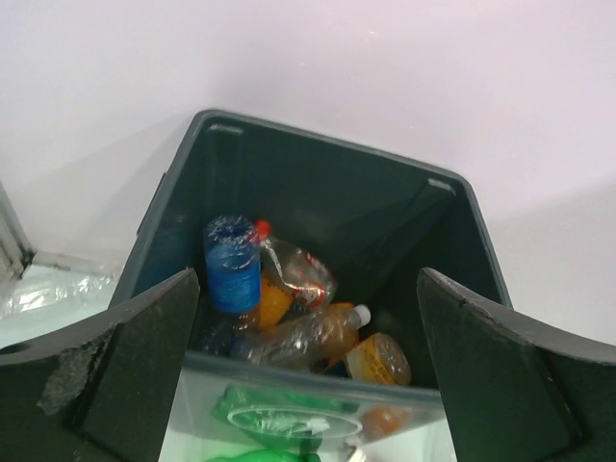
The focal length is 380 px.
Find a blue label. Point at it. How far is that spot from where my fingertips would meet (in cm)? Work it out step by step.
Where the fingertips would meet: at (306, 278), depth ≈ 14.9 cm
Blue label: at (234, 289), depth ≈ 43.3 cm
Forward = object depth − fingertip depth = 43.3 − 14.9 = 28.4 cm
Right of the fingertips ≈ -8.7 cm
Down from the fingertips ≈ 4.6 cm
Distance = √(forward² + right² + down²) = √(28.4² + (-8.7)² + 4.6²) = 30.1 cm
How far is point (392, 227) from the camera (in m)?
0.501
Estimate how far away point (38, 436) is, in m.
0.066
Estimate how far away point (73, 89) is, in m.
0.391
